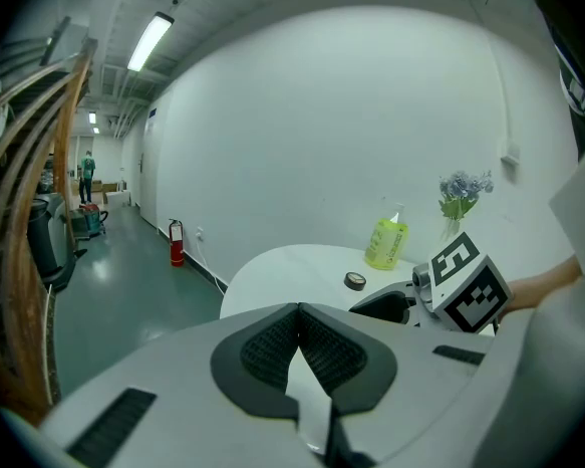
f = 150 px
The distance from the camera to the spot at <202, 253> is 123.5 cm.
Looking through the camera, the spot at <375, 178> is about 54.8 cm away.
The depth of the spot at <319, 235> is 71.2 cm.
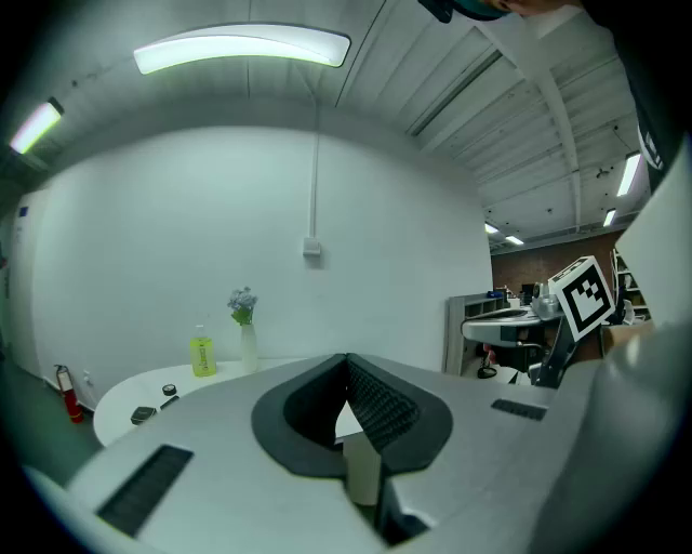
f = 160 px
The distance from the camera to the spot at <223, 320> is 69.4 cm.
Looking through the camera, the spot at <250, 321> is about 62.3 cm away.
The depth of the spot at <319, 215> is 89.7 cm.
